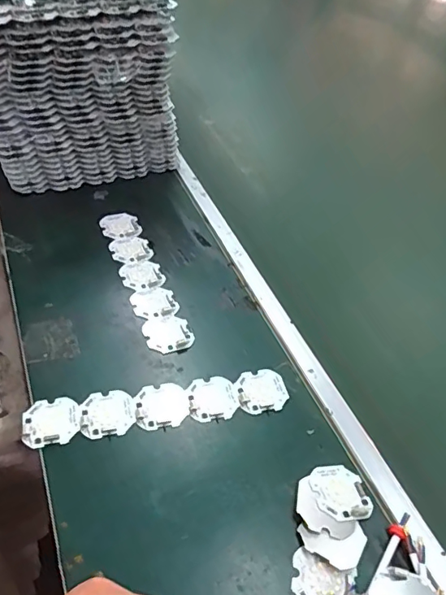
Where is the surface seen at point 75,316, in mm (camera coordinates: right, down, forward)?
(-155, 21, 515)

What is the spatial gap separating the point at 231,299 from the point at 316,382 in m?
0.138

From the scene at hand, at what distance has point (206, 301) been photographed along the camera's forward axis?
545 mm

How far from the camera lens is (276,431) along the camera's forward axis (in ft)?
1.420

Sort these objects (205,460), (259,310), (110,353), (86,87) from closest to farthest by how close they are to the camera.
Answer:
(205,460)
(110,353)
(259,310)
(86,87)

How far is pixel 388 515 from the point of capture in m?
0.385

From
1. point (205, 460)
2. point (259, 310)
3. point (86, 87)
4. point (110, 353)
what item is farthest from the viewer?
point (86, 87)

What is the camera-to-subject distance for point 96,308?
0.522 meters

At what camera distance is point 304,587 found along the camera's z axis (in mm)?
339

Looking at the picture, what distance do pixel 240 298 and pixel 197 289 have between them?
0.049m

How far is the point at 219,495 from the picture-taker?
0.385 meters

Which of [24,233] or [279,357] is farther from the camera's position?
[24,233]

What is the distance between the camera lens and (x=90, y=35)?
1.892 ft

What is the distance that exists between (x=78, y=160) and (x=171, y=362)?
0.339m

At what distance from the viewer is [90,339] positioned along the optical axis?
1.624 feet

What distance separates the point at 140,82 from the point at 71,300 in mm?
287

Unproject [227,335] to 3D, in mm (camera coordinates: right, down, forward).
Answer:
(4, 40, 512)

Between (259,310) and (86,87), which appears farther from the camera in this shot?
(86,87)

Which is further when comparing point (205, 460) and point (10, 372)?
point (10, 372)

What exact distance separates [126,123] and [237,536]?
0.526m

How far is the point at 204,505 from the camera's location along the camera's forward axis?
1.244 feet

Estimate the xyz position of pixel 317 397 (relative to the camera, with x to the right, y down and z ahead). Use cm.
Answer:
(9.0, 9.5, 46.4)

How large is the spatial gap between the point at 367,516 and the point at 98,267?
0.385 m
